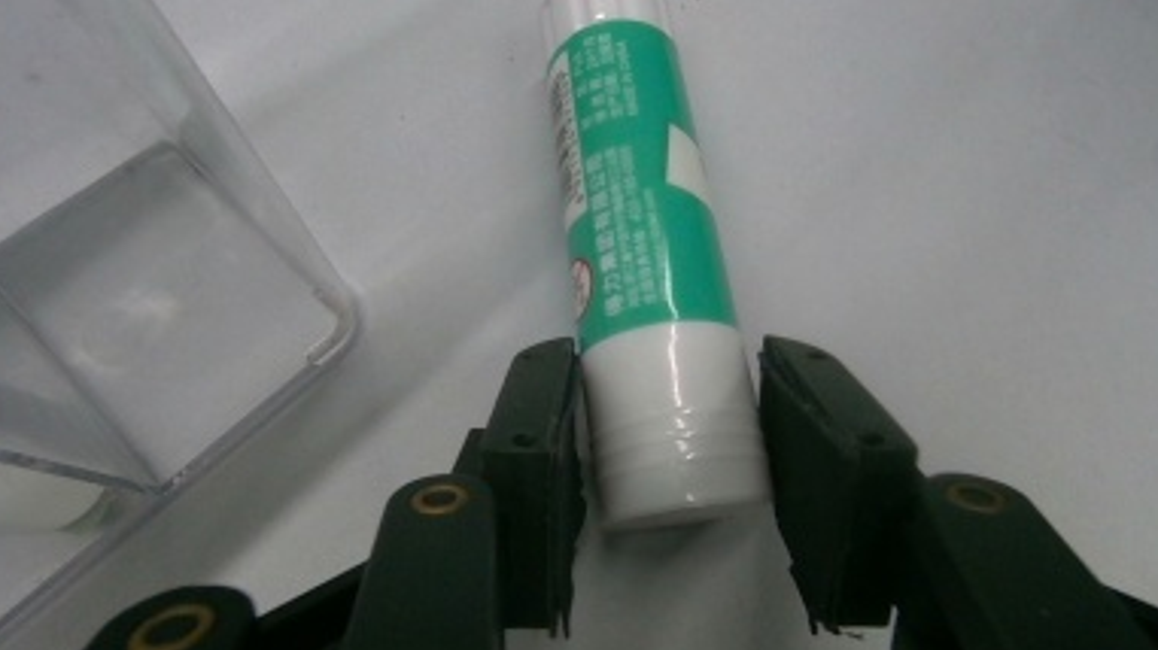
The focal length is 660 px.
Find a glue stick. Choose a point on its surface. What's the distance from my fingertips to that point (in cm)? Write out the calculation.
Where the fingertips would meet: at (658, 399), depth ≈ 11.4 cm
Glue stick: at (679, 457), depth ≈ 8.2 cm
Forward = object depth − fingertip depth = 8.2 − 11.4 = -3.2 cm
Right of the fingertips ≈ 0.0 cm
Down from the fingertips ≈ 0.5 cm
Straight-line distance = √(forward² + right² + down²) = √((-3.2)² + 0.0² + 0.5²) = 3.2 cm
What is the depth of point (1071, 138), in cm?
14.1
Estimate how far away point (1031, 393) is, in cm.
12.0
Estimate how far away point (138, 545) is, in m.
0.10
